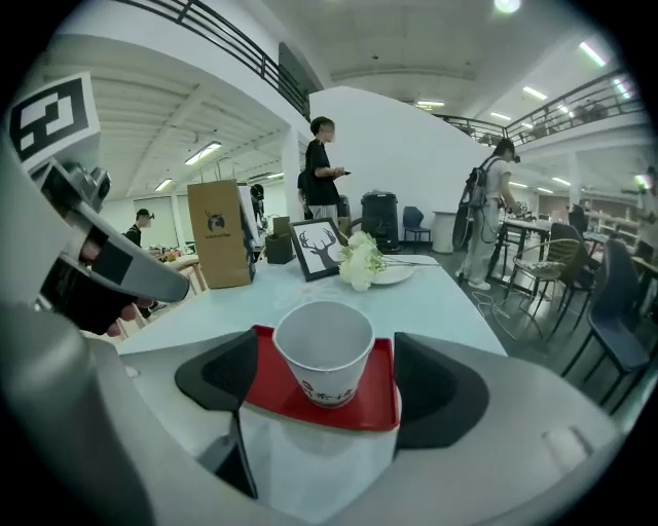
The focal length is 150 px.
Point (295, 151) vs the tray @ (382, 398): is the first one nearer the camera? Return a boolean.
false
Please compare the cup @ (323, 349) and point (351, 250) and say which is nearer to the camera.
the cup @ (323, 349)
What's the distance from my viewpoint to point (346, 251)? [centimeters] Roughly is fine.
35 cm
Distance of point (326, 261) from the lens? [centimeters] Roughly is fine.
42 cm
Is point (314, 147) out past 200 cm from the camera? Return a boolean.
false
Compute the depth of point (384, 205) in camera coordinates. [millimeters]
2196 mm
